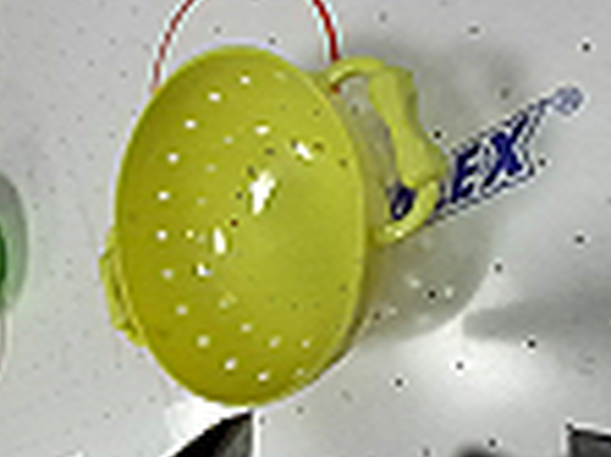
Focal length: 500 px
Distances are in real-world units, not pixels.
direct distance pixel (569,327)–pixel (167,322) = 15.1 cm.
camera-to-pixel (167,322) distance = 21.1 cm.
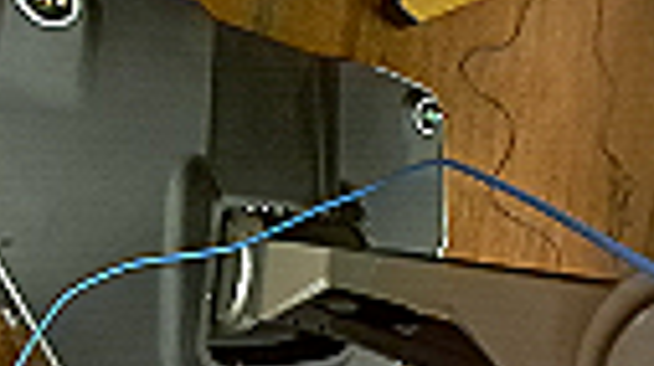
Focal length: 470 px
direct distance pixel (481,317)–pixel (316,115) = 44.8 cm.
camera-to-pixel (486,54) distance = 132.6 cm.
